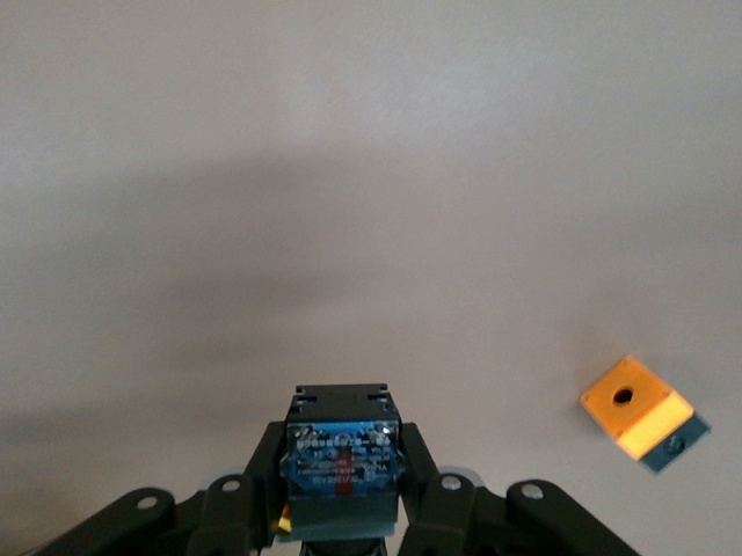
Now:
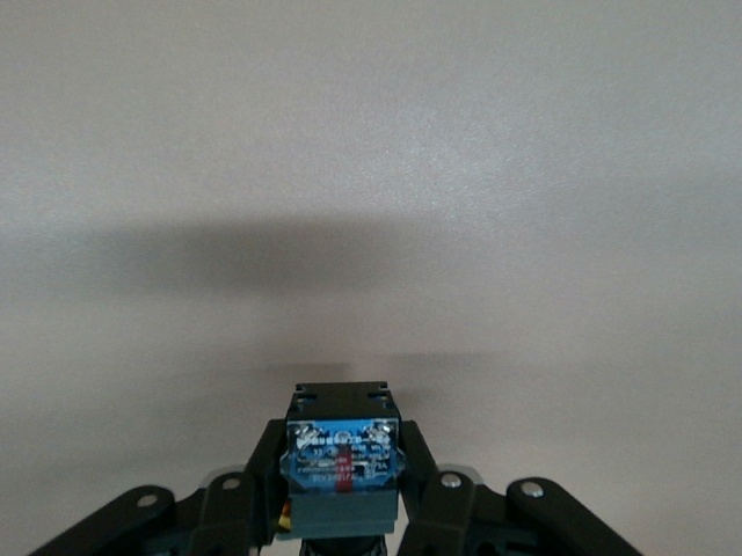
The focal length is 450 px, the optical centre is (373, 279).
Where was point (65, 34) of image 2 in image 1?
[350, 85]
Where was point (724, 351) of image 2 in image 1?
[640, 210]
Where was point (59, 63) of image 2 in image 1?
[347, 98]
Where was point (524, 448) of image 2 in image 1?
[548, 260]
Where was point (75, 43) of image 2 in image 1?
[355, 89]
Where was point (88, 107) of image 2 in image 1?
[359, 117]
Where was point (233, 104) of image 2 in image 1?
[422, 111]
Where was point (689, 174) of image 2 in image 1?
[624, 129]
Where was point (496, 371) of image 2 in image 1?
[536, 225]
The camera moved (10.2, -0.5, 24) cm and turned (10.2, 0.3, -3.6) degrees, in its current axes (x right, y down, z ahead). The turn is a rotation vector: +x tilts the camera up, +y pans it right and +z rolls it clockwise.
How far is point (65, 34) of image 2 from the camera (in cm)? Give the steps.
In image 1: (350, 85)
Lens distortion: small
Corrected for the turn = (350, 85) rotated by (-10.2, -0.3, 3.6) degrees = (358, 173)
Parallax in x = 358 − 65 = 293 px
Pixels from centre = 358 − 373 = -15 px
Depth = (focal length × move right − pixels from centre × move ahead) / parallax = (450 × 10.2 − (-15) × 24) / 293 = (4590 − (-360)) / 293 = 4950 / 293 = 16.9 cm
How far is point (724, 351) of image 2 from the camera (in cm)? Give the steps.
In image 1: (640, 210)
Lens distortion: small
Corrected for the turn = (640, 210) rotated by (-10.2, -0.3, 3.6) degrees = (636, 307)
Parallax in x = 636 − 724 = -88 px
Pixels from centre = 636 − 373 = 263 px
Depth = (focal length × move right − pixels from centre × move ahead) / parallax = (450 × 10.2 − 263 × 24) / (-88) = (4590 − 6312) / (-88) = -1722 / (-88) = 19.6 cm
